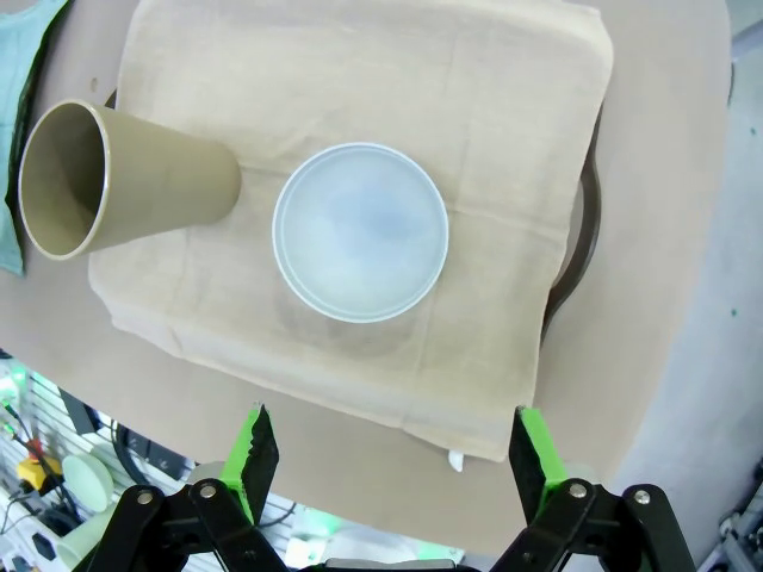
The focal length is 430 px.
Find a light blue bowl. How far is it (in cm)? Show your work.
Position in the image: (361, 215)
Endpoints: (360, 143), (360, 322)
Span in the image = 322 - 143 = 179 px
Physical span: about 12.1 cm
Distance from the camera = focal length * physical span / span in the image = 430 * 12.1 / 179 = 29.1 cm
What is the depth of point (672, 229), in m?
0.284
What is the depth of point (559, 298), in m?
0.283
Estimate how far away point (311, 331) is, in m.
0.337
